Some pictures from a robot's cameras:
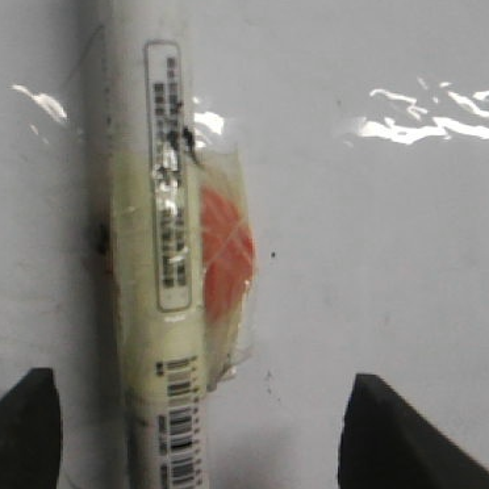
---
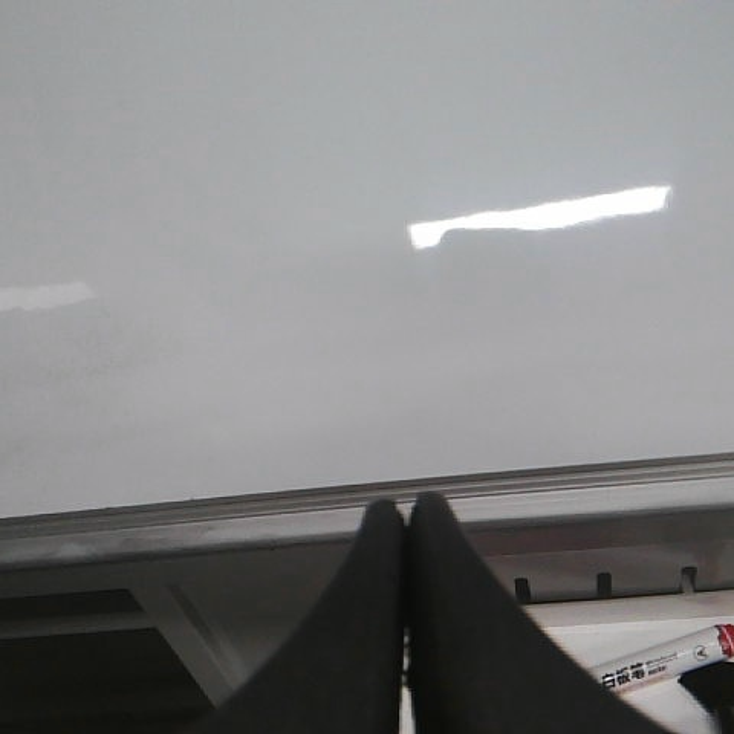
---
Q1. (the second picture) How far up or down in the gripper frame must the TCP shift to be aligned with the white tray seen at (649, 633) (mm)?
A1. down by 202 mm

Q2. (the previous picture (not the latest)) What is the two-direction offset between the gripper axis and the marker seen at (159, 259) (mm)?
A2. left by 8 mm; up by 27 mm

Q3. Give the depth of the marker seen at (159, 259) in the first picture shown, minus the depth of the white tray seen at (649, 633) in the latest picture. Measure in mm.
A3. -274 mm

